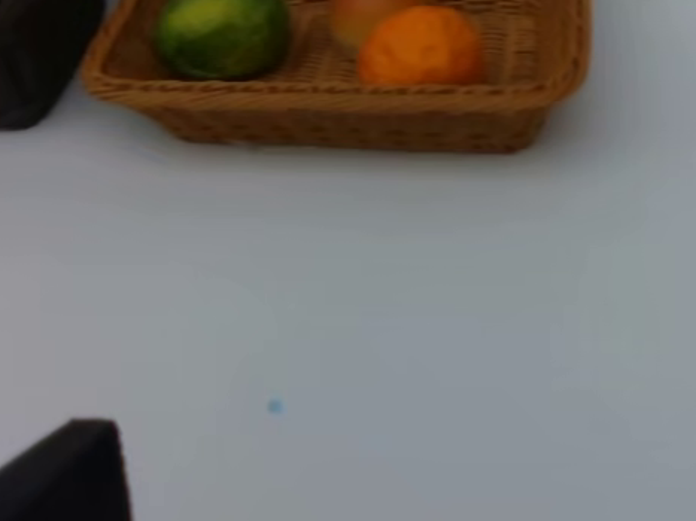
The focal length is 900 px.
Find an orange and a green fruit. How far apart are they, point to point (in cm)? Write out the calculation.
Orange: at (426, 45), depth ≈ 50.5 cm
Green fruit: at (224, 26), depth ≈ 54.0 cm
Difference in the image plane ≈ 12.3 cm
Depth difference = 54.0 - 50.5 = 3.5 cm
Distance = √(difference in the image plane² + depth difference²) = √(12.3² + 3.5²) = 12.8 cm
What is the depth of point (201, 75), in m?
0.555
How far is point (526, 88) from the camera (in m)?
0.490
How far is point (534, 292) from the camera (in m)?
0.476
